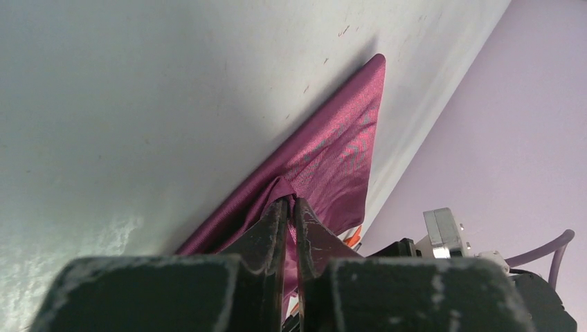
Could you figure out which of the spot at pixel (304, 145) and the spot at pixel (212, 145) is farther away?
the spot at pixel (304, 145)

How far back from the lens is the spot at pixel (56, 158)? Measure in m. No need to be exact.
0.06 m

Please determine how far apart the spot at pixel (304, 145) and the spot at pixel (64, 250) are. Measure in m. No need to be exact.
0.10 m

